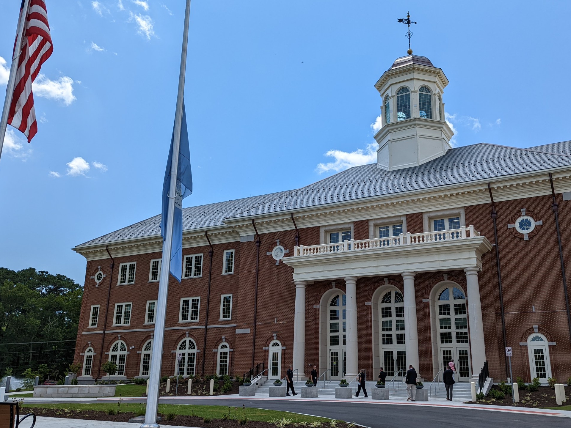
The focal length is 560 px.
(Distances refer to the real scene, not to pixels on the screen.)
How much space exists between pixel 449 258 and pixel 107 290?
31.1 meters

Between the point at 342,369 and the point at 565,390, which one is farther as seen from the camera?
the point at 342,369

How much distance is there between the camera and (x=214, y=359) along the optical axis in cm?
4105

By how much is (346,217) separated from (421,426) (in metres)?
22.2

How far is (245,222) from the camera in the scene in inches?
1609

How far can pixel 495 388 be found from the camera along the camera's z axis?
83.6 ft

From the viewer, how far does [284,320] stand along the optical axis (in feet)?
122

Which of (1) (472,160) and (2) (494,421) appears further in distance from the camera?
(1) (472,160)

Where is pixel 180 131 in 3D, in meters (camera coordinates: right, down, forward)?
(-2.79, -2.21, 15.01)

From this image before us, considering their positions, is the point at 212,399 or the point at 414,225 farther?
the point at 414,225

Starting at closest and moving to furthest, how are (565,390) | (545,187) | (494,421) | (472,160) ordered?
(494,421), (565,390), (545,187), (472,160)

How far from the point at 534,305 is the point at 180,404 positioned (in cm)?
1896

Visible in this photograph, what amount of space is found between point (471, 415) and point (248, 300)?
2242 centimetres

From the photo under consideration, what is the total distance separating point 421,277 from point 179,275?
2107cm

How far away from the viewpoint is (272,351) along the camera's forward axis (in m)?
37.3

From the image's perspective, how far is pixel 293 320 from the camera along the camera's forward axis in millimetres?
36844

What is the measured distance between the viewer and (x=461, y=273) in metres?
31.6

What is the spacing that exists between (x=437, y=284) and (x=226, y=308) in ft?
54.8

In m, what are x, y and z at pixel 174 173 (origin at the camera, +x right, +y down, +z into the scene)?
(-2.88, -1.06, 14.63)

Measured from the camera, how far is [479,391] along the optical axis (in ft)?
83.5

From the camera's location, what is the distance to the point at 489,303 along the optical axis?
30.5 meters

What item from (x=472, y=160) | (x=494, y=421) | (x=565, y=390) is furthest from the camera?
(x=472, y=160)

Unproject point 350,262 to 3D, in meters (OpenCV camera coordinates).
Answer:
(3.94, 2.91, 33.30)
